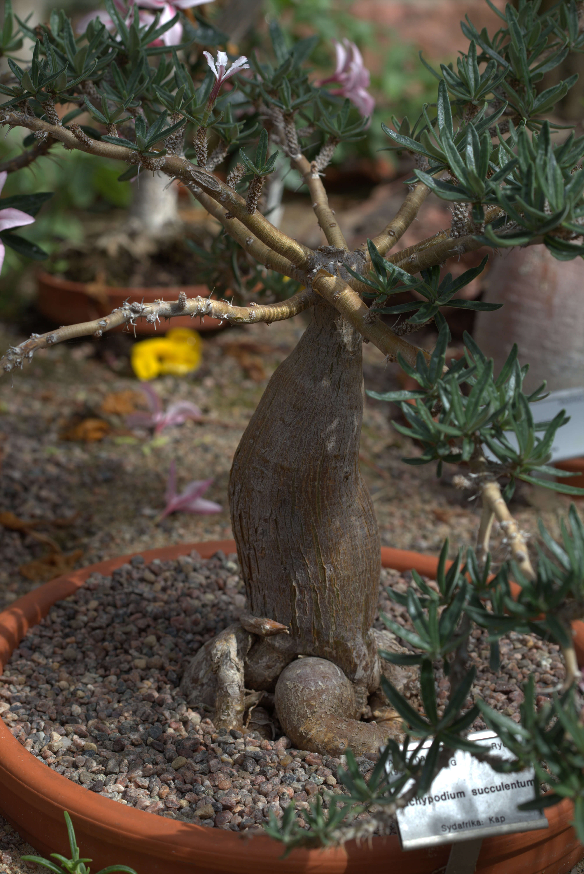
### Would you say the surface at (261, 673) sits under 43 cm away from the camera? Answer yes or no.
no

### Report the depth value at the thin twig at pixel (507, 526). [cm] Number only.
61.1

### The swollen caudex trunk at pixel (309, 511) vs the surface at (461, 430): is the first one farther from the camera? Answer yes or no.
yes

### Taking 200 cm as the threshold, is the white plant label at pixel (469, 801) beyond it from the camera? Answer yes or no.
no

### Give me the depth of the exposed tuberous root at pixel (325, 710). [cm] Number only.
77.5

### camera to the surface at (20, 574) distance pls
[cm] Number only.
112.4

